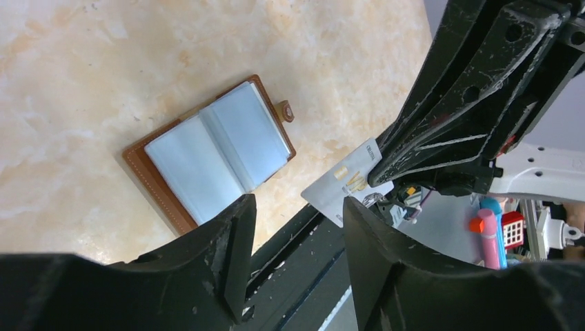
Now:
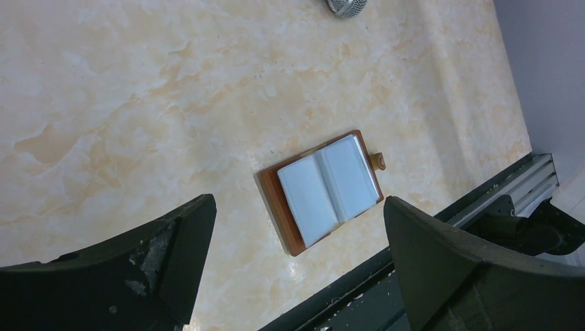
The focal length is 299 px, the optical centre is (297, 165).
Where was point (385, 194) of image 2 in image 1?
[297, 149]
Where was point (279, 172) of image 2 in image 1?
[148, 147]
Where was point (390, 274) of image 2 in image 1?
[311, 233]
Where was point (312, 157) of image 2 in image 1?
[197, 118]
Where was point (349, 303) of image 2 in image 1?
[270, 275]
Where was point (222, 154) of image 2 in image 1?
[52, 135]
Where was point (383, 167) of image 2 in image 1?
[290, 119]
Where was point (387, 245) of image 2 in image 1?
[306, 203]
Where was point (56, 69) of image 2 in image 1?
out of view
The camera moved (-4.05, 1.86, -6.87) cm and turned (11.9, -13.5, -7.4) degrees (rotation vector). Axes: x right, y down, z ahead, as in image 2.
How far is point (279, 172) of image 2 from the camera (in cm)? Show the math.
In image 1: (148, 147)
Lens distortion: small
Without the rotation = (148, 147) rotated by (-11.9, 13.5, 7.4) degrees = (227, 195)
Parallax in x = 227 - 279 = -52 px
Pixels from centre = 227 - 297 = -70 px
Depth = (focal length * move right - pixels from centre * move ahead) / parallax = (299 * (-4.05) - (-70) * (-6.87)) / (-52) = (-1210.95 - 480.9) / (-52) = -1691.85 / (-52) = 32.5 cm
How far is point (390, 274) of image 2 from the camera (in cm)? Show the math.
In image 1: (311, 233)
Lens distortion: small
Without the rotation = (311, 233) rotated by (-11.9, 13.5, 7.4) degrees = (373, 313)
Parallax in y = 313 - 274 = 39 px
Pixels from centre = 313 - 165 = 148 px
Depth = (focal length * move down - pixels from centre * move ahead) / parallax = (299 * 1.86 - 148 * (-6.87)) / 39 = (556.14 - (-1016.76)) / 39 = 1572.9 / 39 = 40.3 cm
